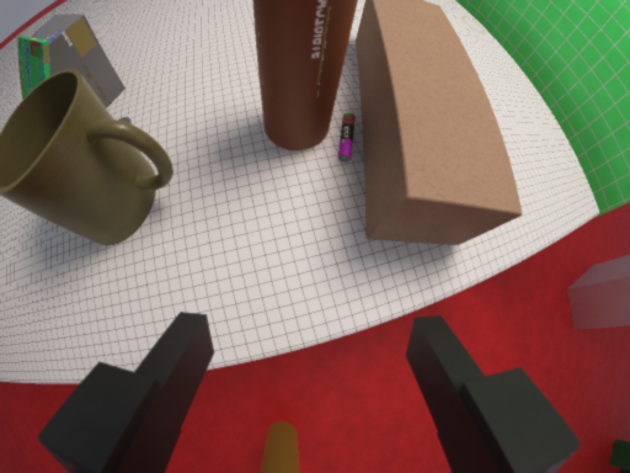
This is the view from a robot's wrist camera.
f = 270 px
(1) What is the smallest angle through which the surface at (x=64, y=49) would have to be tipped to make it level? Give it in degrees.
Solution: 90
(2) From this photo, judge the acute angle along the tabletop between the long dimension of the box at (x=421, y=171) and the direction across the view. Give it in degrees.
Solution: 87
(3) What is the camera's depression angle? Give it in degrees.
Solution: 74
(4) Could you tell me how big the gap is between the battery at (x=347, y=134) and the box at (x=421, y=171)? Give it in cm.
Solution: 0.7
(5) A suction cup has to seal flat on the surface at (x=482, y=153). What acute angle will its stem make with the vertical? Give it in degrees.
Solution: 0
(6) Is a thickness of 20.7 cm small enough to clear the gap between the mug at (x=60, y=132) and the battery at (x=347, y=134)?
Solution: no
